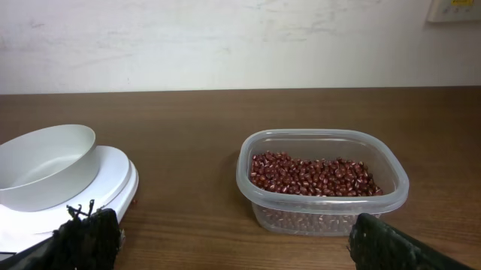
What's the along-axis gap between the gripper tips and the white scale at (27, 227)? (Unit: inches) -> Approximately 4 in
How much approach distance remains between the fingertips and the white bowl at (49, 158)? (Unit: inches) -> Approximately 8 in
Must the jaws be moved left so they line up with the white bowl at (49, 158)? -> Yes
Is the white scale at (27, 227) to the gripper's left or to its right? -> Left
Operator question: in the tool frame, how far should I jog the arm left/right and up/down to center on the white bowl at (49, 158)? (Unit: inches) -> Left: 10 in and down: 4 in
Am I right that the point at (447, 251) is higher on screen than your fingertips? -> No
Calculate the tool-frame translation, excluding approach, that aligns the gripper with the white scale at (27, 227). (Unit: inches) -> Left: 9 in and down: 5 in
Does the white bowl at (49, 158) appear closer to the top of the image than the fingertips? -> Yes
